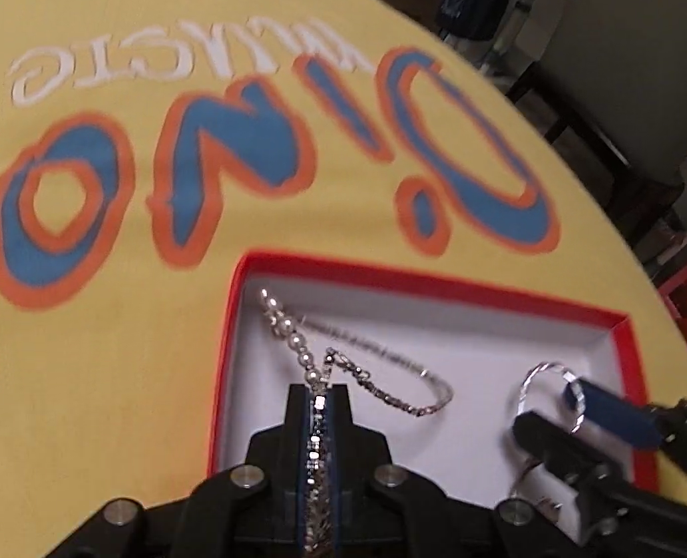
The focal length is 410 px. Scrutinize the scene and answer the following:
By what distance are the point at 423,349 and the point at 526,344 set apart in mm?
61

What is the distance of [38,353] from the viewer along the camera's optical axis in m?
0.125

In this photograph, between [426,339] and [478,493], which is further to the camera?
[426,339]

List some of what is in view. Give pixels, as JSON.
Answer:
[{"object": "silver chain", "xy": [317, 439]}]

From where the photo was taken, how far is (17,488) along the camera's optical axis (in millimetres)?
97

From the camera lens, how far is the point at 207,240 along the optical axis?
175 millimetres

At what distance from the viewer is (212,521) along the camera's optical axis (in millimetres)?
63

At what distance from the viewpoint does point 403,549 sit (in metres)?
0.064

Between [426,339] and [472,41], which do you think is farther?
[472,41]

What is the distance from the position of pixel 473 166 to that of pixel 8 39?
15.89 inches

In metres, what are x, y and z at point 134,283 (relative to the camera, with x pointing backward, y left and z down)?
(-0.155, 0.086, 0.002)

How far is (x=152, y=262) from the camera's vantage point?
0.162m

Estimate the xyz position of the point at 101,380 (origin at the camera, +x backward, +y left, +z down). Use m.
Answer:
(-0.131, 0.090, 0.038)

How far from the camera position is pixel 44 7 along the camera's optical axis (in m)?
0.261

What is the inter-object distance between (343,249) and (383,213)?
3.0 cm

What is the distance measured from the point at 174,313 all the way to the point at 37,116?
16.2 cm

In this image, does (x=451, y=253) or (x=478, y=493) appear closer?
(x=478, y=493)

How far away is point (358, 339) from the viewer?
17.2cm
